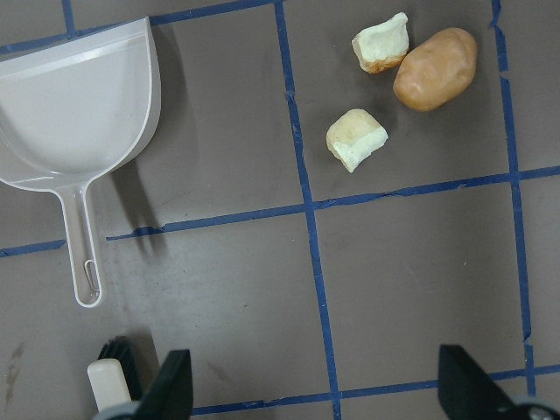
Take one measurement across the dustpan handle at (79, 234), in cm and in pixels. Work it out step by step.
True span ≈ 12.8 cm
Opposite edges: (71, 186), (92, 306)
Span in the image = √((92 - 71)² + (306 - 186)²) = 122 px
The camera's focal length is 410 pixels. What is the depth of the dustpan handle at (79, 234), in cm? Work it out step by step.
Distance from the camera = focal length × true span / span in the image = 410 × 12.8 / 122 = 43.0 cm
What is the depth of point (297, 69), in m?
0.464
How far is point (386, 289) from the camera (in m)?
0.487
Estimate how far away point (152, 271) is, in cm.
50.0
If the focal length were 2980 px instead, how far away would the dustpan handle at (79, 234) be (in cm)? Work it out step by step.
Distance from the camera = focal length × true span / span in the image = 2980 × 12.8 / 122 = 312.7 cm
